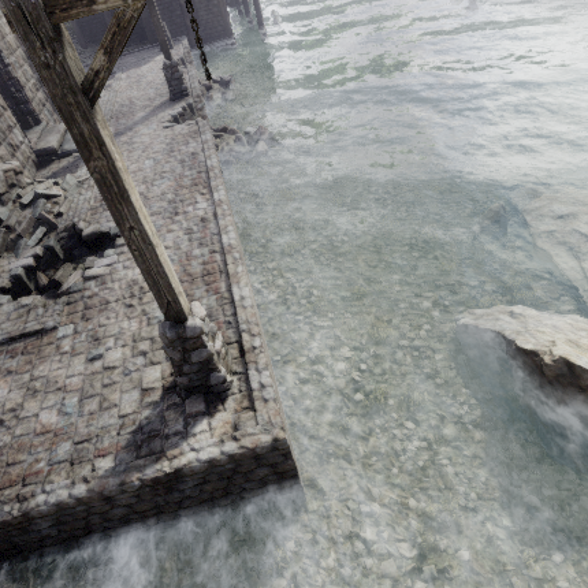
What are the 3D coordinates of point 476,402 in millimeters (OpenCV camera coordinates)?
(3109, 1893, 7607)

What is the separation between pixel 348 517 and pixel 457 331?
4.14m

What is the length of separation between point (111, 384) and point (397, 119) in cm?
1507

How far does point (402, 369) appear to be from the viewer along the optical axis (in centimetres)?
827

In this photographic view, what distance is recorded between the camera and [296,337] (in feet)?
29.8

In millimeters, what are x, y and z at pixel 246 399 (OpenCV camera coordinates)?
(-676, 1507, 6036)

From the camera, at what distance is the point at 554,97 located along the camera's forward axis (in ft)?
54.6

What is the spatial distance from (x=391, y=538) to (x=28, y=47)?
6927 millimetres

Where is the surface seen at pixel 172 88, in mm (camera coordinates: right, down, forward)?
(-4747, -7915, 17265)

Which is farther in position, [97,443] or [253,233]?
[253,233]

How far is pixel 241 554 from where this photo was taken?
591 cm

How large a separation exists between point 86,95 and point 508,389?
758cm

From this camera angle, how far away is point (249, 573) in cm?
575

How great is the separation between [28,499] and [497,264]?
10.0 meters

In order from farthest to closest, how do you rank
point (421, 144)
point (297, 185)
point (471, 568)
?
1. point (421, 144)
2. point (297, 185)
3. point (471, 568)

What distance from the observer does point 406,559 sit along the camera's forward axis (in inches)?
229

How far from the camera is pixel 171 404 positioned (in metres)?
6.19

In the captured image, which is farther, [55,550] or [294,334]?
[294,334]

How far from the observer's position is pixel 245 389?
6183mm

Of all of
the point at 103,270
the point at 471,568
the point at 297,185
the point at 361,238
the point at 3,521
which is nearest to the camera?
the point at 3,521

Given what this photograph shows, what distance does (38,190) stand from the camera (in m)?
11.5

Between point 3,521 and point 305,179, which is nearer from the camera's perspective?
point 3,521

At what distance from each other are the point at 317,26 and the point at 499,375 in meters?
30.5
